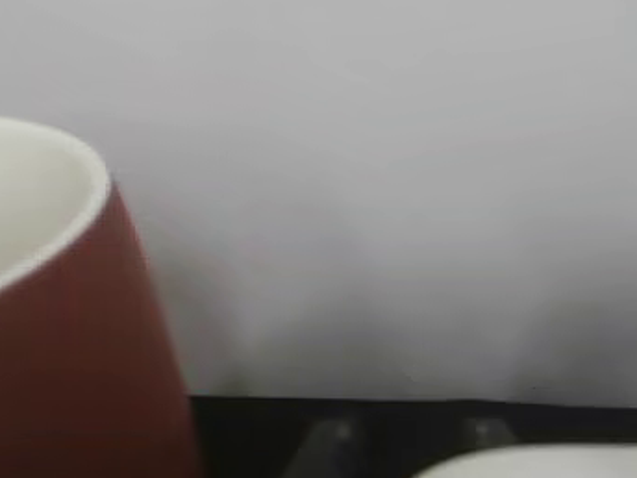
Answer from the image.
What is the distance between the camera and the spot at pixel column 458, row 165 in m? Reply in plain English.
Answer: By my estimate, the spot at pixel column 458, row 165 is 0.196 m from the camera.
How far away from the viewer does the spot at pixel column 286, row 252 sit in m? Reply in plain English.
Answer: The range from the camera to the spot at pixel column 286, row 252 is 0.209 m.
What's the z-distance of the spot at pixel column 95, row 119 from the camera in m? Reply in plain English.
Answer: In this image, the depth of the spot at pixel column 95, row 119 is roughly 0.201 m.
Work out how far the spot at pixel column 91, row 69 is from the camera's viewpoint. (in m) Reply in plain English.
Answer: The spot at pixel column 91, row 69 is at a depth of 0.196 m.
